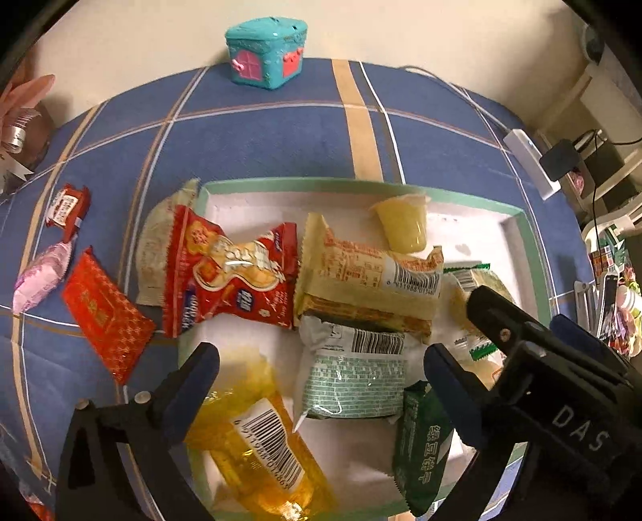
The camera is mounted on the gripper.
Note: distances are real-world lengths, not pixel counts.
Determine the distance from the point at (238, 436) to the point at (323, 378). Reply in plain English.
Somewhere around 54 mm.
Give me the depth of the point at (122, 358). Reply in plain English.
134 mm or so.
Which one is farther, camera-wise: the point at (416, 174) or the point at (248, 314)? Reply in plain English.
It's the point at (416, 174).
What is the distance between the camera and the point at (323, 378)? Reply in plain English.
121 mm, roughly.
How far away does the point at (238, 436) sit from the point where this was shot? Reply in plain English.
It's roughly 96 mm from the lens.
